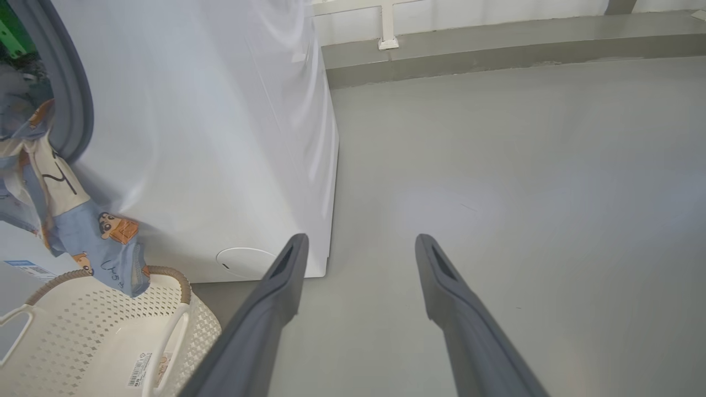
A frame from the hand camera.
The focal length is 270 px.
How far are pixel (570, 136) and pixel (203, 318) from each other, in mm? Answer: Roughly 827 mm.
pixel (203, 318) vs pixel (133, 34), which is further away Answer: Pixel (203, 318).
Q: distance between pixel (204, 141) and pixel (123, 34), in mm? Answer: Roughly 96 mm.
